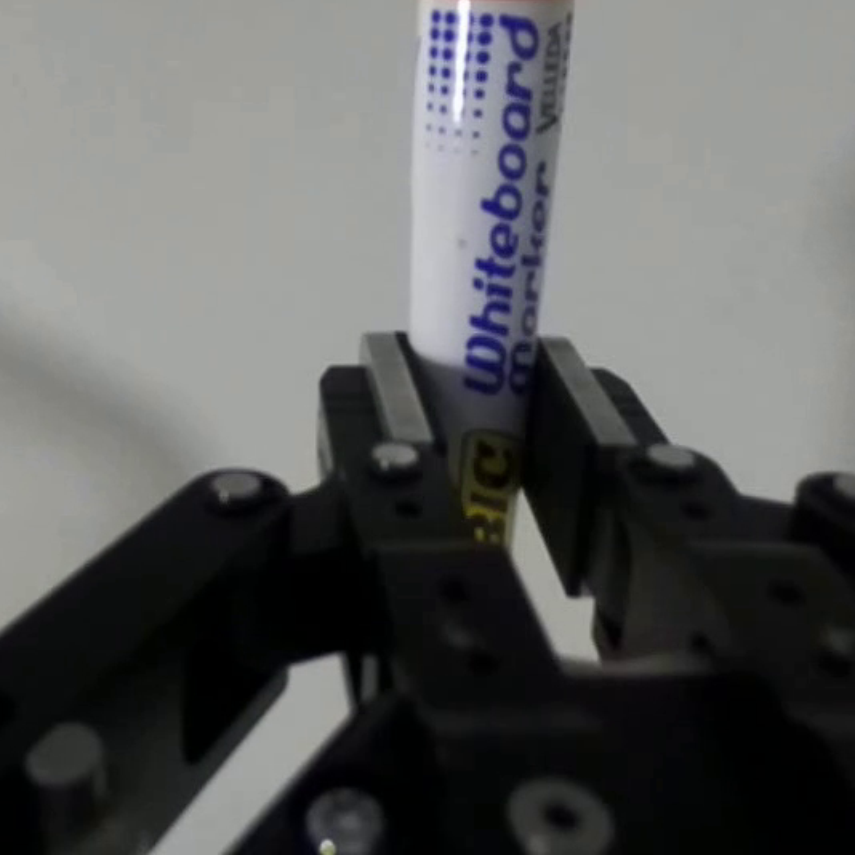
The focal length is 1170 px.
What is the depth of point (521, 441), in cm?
16.1
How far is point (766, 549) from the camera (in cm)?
10.8
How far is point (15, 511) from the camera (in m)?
0.287
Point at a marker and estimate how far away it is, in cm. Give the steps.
Position in the image: (493, 168)
Edge pixels: (413, 231), (547, 239)
Span in the image = √((547 - 413)² + (239 - 231)²) = 134 px
Actual span ≈ 1.7 cm
Depth = focal length · actual span / span in the image = 1170 · 1.7 / 134 = 14.8 cm
